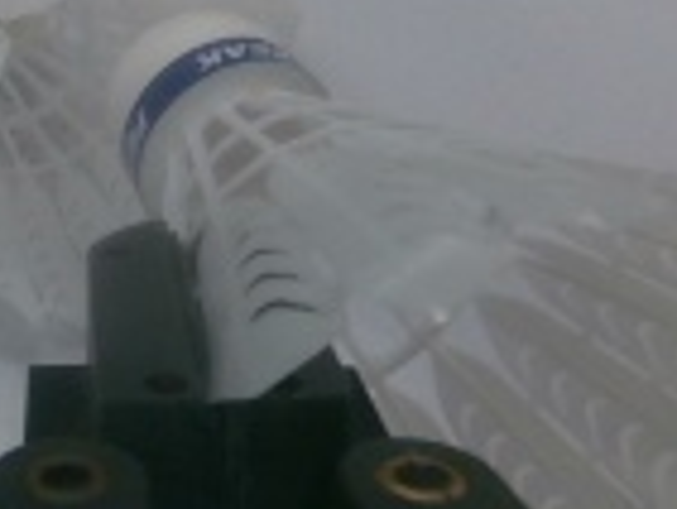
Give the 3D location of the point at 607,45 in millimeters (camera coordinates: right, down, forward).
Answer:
(50, -41, 219)

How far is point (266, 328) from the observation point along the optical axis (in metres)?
0.094

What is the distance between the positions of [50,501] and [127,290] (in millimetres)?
30

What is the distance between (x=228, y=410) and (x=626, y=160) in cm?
13.5

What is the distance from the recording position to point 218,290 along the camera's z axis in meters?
0.100

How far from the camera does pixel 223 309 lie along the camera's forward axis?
0.097 m

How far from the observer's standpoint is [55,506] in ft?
0.219

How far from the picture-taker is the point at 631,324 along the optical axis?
0.127 metres

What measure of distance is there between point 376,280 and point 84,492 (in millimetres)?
45

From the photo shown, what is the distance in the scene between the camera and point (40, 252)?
0.515 feet

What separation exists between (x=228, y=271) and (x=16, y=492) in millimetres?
40

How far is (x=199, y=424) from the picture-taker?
0.079 m

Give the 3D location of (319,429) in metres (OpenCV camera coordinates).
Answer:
(-0.002, 0.014, 0.083)

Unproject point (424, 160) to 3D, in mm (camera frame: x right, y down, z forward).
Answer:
(9, -11, 123)

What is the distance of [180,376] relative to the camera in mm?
83

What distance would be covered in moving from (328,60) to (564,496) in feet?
0.379

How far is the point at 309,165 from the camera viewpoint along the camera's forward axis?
11.9 centimetres

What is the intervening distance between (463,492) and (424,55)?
0.151m
